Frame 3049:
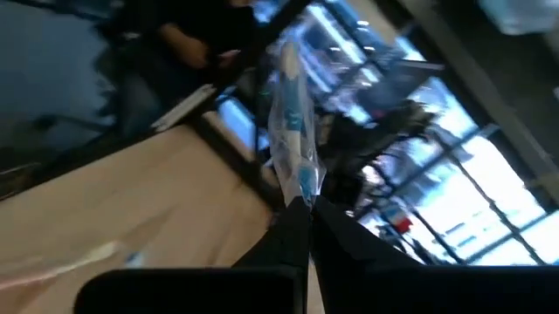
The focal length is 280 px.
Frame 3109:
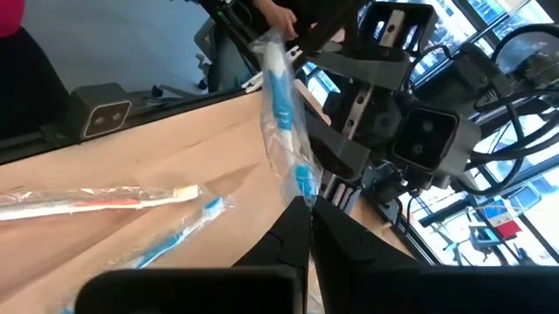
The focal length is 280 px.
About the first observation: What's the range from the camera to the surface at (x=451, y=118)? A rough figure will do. About 11 feet.
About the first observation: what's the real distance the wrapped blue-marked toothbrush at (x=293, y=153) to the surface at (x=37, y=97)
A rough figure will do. About 6 feet.
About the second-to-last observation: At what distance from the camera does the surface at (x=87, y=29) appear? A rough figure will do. About 7 feet.
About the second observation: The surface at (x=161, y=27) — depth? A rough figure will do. About 6 feet.
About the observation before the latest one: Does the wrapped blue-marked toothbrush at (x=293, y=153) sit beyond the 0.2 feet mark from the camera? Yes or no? Yes.
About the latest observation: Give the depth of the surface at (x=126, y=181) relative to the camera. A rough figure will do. About 1 foot.
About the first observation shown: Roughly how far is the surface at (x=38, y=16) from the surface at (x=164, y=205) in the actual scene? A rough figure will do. About 7 feet.
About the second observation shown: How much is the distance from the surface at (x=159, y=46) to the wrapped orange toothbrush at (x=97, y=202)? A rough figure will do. About 6 feet.
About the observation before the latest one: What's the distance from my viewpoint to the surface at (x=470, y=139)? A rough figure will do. About 11 feet.
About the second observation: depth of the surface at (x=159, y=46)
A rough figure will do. About 6 feet.
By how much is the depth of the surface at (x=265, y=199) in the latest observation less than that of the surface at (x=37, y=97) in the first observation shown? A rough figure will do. 3 feet.
